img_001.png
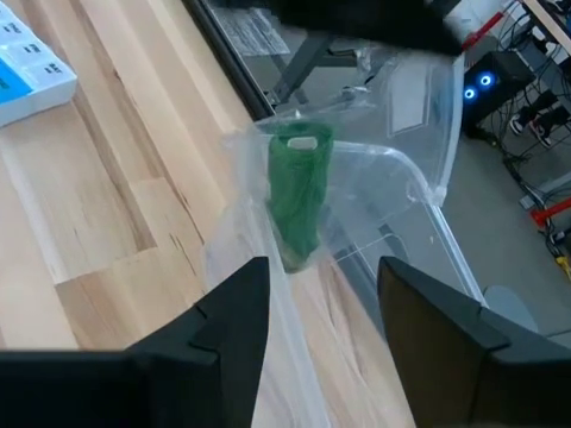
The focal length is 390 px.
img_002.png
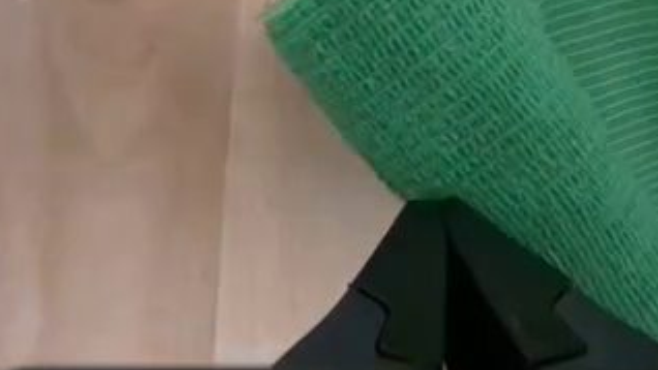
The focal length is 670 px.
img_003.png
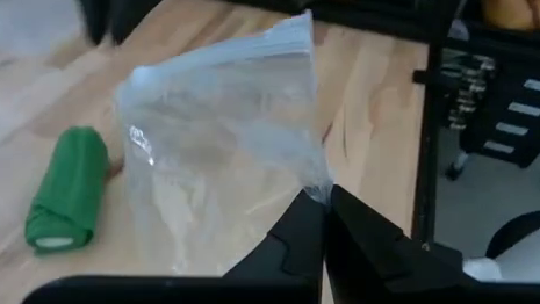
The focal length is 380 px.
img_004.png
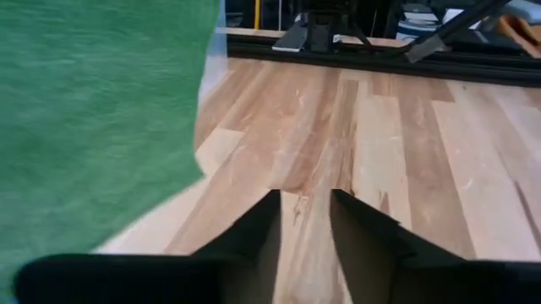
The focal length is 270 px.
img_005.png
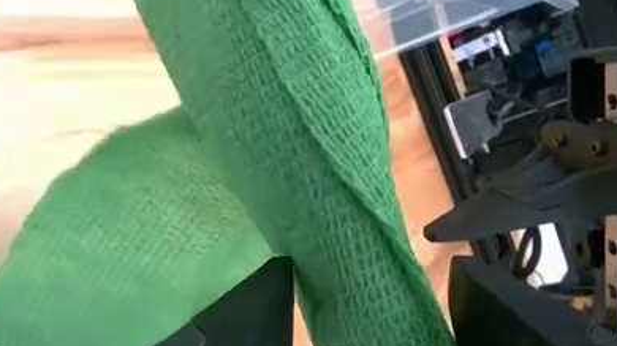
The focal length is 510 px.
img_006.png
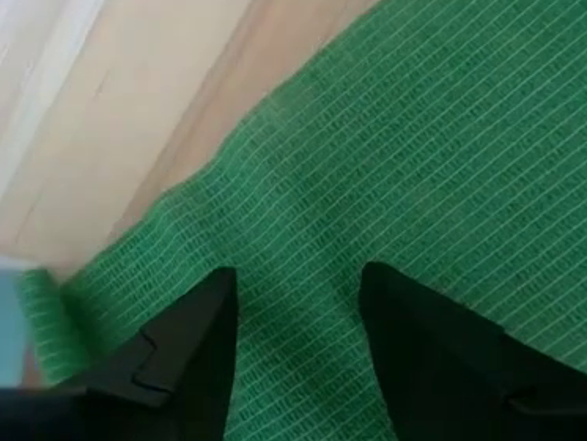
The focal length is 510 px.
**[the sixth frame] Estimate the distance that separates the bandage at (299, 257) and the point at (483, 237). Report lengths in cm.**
3.9 centimeters

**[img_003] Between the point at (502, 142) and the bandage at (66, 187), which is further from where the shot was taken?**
the point at (502, 142)

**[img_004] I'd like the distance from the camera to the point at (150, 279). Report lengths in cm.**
3.5 centimeters

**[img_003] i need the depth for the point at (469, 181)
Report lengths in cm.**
140.1 centimeters

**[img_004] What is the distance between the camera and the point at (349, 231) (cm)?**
8.0 centimeters

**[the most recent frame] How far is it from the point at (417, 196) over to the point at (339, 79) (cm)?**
3.2 centimeters

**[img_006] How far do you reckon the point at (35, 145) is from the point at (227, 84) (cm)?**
5.0 centimeters

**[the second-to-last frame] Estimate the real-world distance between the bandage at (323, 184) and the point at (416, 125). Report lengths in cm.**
38.4 centimeters

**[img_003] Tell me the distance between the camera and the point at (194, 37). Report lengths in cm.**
55.7 centimeters

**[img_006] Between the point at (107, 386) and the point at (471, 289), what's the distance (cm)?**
7.8 centimeters

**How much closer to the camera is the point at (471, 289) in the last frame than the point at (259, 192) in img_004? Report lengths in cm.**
14.7 centimeters

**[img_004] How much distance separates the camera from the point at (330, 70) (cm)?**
47.2 centimeters

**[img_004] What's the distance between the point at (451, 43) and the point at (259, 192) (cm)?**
46.3 centimeters

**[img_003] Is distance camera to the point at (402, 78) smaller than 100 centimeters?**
yes

